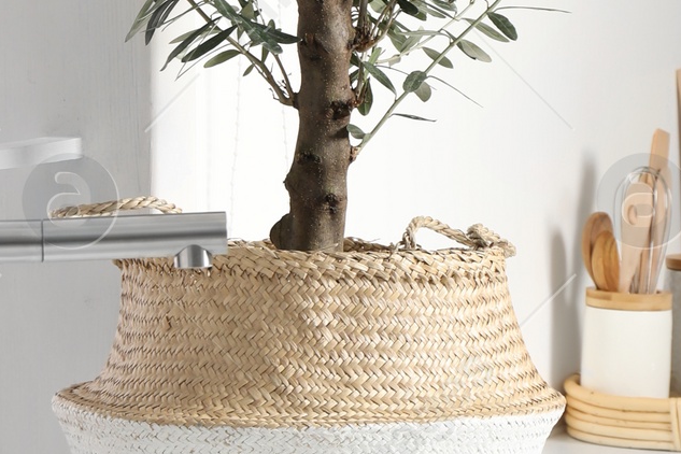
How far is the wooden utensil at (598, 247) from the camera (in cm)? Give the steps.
Endpoints: (594, 212), (605, 291)
Physical size ~ 8.5 cm
Size in the image = sqrt((605 - 594)**2 + (291 - 212)**2) = 80 px
Focal length ~ 2790 px
Depth = focal length * physical size / size in the image = 2790 * 8.5 / 80 = 296.4 cm
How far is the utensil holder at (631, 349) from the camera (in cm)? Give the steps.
Endpoints: (626, 293), (626, 396)
Physical size ~ 10.6 cm
Size in the image = 396 - 293 = 103 px
Depth = focal length * physical size / size in the image = 2790 * 10.6 / 103 = 287.1 cm
